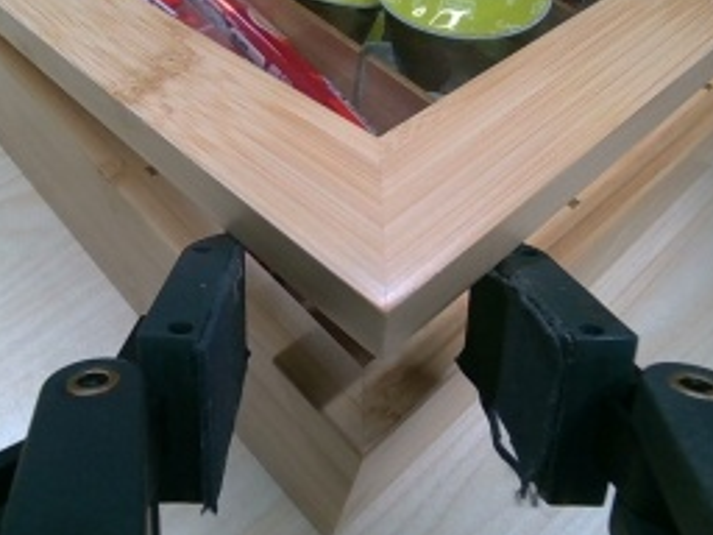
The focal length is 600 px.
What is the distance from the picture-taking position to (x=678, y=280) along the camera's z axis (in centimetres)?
23.3

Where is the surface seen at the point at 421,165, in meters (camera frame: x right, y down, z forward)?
(0.010, -0.015, 0.091)

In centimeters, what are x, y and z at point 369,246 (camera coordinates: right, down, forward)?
(0.2, -0.3, 8.1)

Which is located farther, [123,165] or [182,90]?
[123,165]

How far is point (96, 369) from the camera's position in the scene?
69 mm

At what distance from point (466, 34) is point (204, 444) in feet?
0.461

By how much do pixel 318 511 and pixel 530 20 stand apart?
148 mm

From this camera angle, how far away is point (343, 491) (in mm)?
117

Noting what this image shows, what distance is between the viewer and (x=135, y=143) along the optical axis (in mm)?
106

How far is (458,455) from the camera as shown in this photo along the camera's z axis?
7.23 inches

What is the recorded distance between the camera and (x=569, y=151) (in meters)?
0.095

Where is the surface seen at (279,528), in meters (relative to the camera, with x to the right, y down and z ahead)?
(-0.021, 0.071, 0.165)

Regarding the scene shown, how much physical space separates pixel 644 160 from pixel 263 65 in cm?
10.3

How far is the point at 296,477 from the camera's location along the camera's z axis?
0.151 metres

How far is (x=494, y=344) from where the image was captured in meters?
0.089

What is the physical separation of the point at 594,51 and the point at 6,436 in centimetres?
18.1

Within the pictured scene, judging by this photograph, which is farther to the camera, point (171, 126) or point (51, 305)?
point (51, 305)

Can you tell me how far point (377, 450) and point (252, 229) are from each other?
0.153 ft

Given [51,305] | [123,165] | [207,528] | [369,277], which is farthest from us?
[51,305]

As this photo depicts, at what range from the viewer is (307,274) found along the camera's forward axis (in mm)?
84

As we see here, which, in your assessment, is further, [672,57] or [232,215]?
[672,57]

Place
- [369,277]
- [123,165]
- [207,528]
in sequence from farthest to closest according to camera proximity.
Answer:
[207,528] > [123,165] > [369,277]
